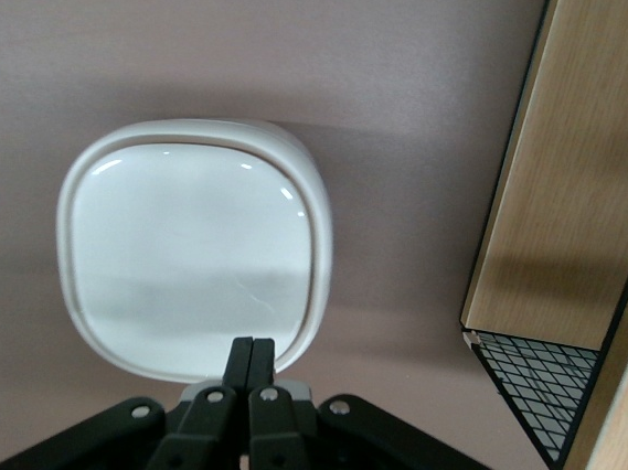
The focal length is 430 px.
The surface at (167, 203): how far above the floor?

5.2 inches

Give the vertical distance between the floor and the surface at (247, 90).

0.0 inches

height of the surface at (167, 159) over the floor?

5.1 inches

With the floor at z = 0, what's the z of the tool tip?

7.1 inches

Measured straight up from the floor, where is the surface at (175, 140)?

5.0 inches

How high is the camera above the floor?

12.5 inches

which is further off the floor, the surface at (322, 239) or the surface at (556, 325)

The surface at (322, 239)

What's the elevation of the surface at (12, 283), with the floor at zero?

0.0 inches

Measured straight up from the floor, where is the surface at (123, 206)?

5.2 inches

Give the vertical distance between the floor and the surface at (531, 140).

0.7 inches

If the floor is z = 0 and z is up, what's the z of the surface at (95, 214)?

5.3 inches

